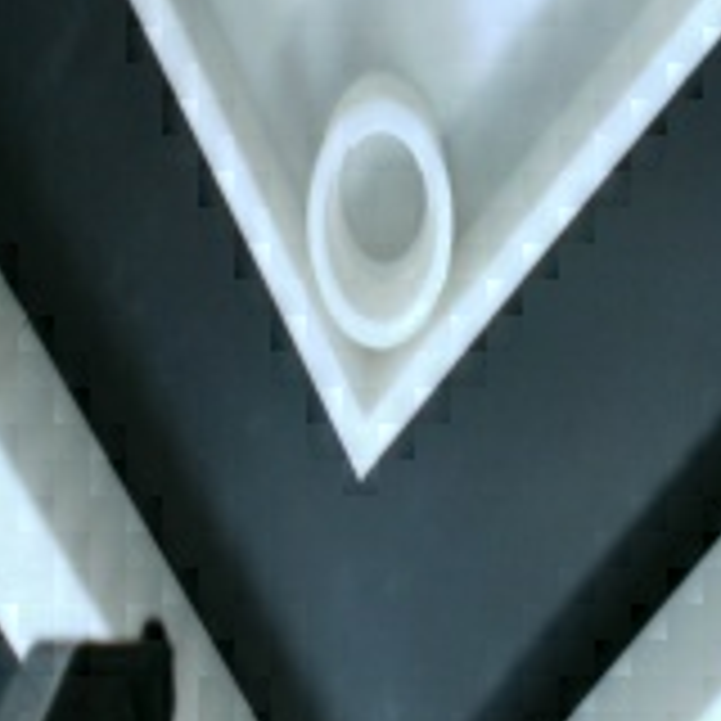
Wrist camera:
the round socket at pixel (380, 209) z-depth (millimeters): 184
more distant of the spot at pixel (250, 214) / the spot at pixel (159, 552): spot at pixel (159, 552)
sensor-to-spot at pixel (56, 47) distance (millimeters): 181
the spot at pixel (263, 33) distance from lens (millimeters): 176
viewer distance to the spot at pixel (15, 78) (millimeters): 183
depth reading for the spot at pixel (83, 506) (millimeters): 184
